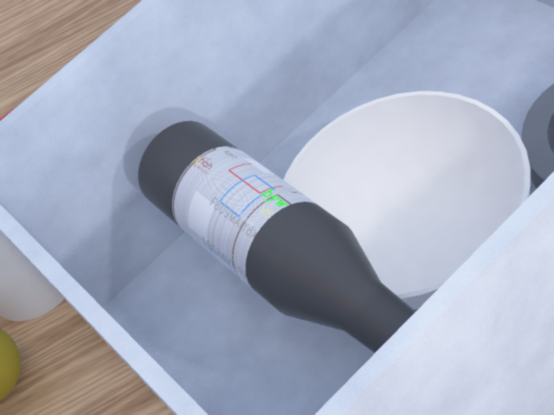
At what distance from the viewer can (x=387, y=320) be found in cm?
50.5

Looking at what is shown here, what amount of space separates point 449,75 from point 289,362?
0.244 m

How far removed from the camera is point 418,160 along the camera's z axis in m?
0.676

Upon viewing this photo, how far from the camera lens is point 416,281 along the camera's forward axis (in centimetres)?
63.4

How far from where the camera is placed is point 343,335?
2.080 ft

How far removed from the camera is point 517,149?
608 millimetres

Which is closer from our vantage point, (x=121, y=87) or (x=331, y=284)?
(x=331, y=284)

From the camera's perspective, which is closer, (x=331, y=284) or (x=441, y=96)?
(x=331, y=284)

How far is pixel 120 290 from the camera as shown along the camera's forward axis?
0.717 m

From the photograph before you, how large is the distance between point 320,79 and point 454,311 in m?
0.347

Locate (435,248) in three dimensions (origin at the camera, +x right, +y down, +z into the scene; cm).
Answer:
(10.0, 2.6, 64.4)

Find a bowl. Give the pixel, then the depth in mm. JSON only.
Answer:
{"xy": [416, 183], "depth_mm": 677}

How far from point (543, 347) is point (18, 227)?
0.905 feet

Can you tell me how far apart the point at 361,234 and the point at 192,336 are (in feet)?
0.424

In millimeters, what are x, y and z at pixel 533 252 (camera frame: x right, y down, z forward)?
(112, 20, 450)

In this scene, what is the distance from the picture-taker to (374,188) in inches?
26.81

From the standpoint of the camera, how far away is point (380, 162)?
0.681 meters

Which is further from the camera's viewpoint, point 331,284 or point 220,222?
point 220,222
